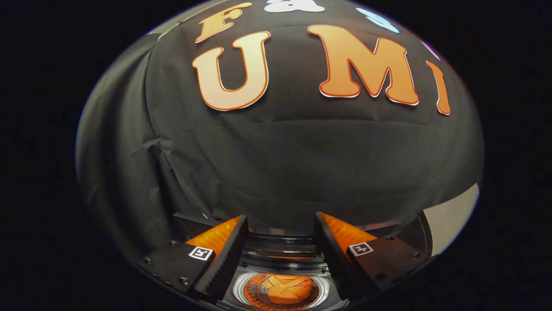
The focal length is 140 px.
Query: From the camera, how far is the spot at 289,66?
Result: around 33.0 centimeters
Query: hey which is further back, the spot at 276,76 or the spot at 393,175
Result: the spot at 393,175
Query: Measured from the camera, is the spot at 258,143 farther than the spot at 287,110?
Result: yes
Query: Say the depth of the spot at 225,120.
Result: around 47.5 centimeters
